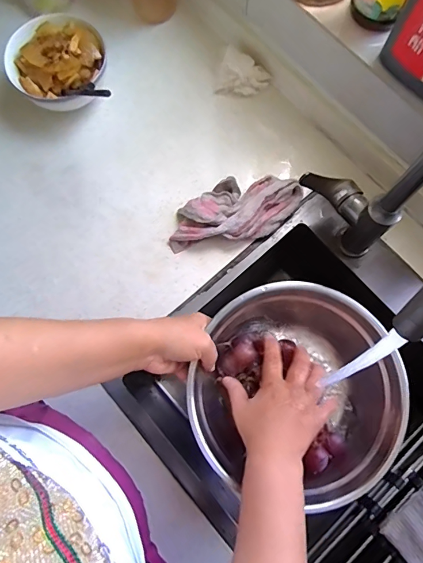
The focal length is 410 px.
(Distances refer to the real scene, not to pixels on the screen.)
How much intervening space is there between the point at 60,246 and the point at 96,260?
0.059 metres

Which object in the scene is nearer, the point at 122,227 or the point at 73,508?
the point at 73,508

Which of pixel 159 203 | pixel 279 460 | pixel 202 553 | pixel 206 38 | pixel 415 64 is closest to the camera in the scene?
pixel 279 460

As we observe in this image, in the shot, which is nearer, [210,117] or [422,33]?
[422,33]

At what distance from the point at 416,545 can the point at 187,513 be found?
33.8cm

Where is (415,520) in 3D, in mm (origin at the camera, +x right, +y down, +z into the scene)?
(297, 348, 600)

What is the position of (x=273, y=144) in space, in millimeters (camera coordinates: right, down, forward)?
(103, -228, 685)

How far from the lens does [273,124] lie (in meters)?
0.684

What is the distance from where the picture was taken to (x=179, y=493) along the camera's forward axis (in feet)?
1.799

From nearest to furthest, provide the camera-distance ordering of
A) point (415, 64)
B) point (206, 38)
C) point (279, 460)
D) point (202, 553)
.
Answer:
point (279, 460), point (415, 64), point (202, 553), point (206, 38)

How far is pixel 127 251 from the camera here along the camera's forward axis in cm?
62.1

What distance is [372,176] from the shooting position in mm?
670

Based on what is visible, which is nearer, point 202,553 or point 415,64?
point 415,64

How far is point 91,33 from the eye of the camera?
62.6 cm

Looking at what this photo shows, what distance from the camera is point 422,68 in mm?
476

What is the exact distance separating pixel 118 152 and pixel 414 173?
1.420 ft

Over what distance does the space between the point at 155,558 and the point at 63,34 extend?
72.7 cm

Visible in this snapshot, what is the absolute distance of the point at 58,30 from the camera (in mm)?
629

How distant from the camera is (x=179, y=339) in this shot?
0.444m

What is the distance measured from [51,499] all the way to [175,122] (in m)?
0.565

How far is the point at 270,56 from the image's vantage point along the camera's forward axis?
0.650 m

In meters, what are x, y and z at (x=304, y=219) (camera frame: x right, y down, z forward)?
(0.144, -0.095, 0.636)

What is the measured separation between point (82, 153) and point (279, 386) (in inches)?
18.46
